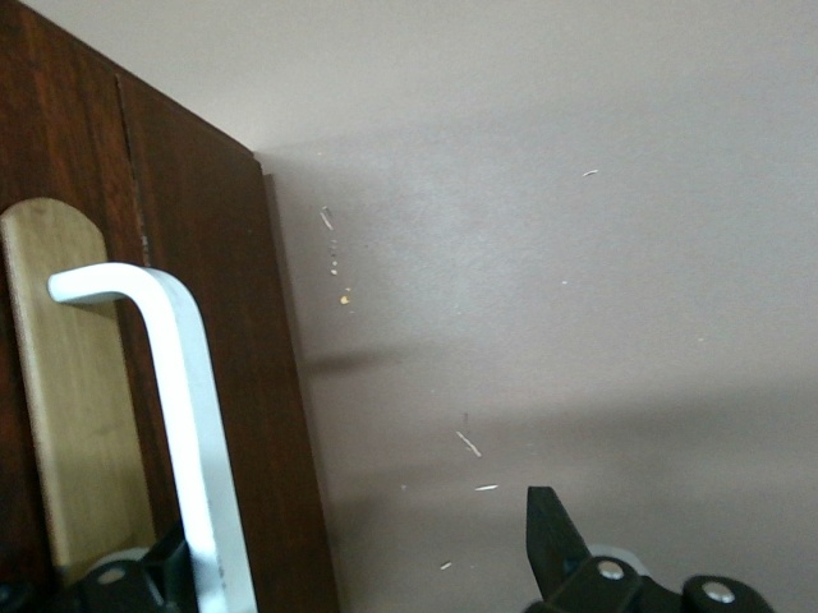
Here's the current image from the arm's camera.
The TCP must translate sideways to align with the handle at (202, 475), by 41 mm left.
